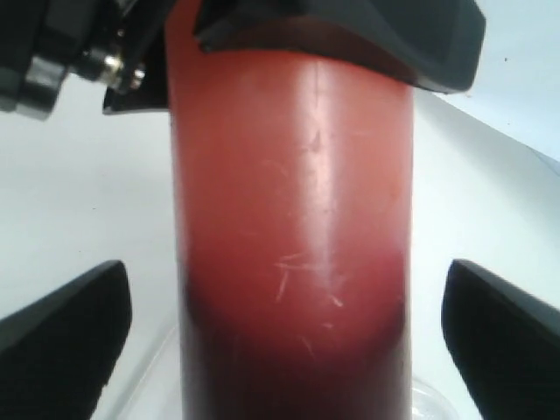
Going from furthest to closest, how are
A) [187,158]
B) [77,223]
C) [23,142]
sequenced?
1. [23,142]
2. [77,223]
3. [187,158]

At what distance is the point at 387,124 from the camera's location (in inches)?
3.90

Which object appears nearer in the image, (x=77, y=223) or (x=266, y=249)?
(x=266, y=249)

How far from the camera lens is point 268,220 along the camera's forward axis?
9.2 centimetres

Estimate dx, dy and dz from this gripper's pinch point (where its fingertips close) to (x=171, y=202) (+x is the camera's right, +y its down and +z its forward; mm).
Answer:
(-99, -25, 271)

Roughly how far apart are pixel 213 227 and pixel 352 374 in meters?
0.045

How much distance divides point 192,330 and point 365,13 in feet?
0.259

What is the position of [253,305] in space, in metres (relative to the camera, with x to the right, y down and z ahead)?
(-0.006, 0.024, 0.094)

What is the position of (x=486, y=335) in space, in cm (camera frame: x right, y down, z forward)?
(4.7, 3.2, 9.9)

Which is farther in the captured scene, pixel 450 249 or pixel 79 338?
pixel 450 249

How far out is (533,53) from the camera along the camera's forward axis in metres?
0.408

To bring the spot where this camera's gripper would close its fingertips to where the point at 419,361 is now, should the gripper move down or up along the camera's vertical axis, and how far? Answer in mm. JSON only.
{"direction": "down", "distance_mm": 86}

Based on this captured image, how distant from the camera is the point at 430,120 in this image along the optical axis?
53.6cm

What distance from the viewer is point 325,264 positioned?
0.306 ft

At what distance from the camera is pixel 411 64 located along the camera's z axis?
89 millimetres

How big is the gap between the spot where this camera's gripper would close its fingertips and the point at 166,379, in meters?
0.197

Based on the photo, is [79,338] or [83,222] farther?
[83,222]

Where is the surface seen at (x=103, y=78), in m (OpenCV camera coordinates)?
(-0.034, -0.022, 0.084)

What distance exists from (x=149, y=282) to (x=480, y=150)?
0.393 m

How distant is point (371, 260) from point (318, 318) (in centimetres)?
1.8

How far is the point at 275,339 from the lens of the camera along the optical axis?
94 millimetres

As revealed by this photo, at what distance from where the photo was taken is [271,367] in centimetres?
9.4

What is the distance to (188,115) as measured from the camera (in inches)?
3.85

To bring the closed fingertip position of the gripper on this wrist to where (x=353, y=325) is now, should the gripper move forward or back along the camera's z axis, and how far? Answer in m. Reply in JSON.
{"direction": "back", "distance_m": 0.024}

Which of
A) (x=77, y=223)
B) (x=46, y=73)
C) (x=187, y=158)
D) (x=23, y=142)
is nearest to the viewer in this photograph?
(x=46, y=73)

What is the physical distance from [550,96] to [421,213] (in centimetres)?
15.9

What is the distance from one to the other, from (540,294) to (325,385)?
13.60 inches
